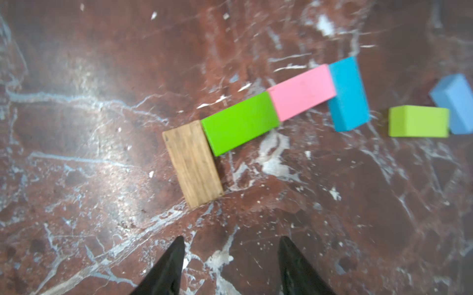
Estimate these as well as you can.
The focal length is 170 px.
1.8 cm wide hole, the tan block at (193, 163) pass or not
No
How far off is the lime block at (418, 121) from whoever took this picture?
Maybe 17.3 cm.
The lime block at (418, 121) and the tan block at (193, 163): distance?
I'd say 23.3 cm.
